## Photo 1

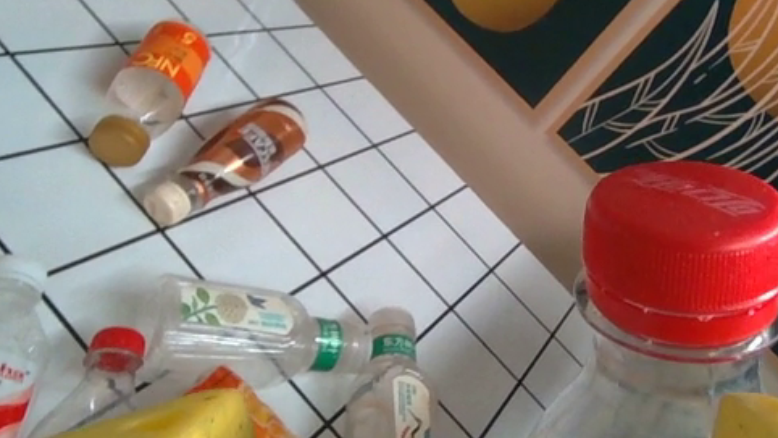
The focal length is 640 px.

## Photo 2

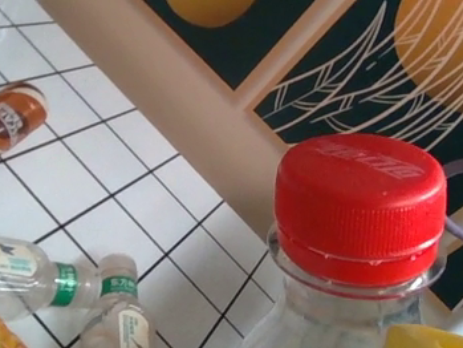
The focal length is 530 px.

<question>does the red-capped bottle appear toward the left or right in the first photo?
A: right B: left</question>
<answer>A</answer>
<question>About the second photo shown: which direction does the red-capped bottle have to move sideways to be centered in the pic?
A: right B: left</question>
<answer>B</answer>
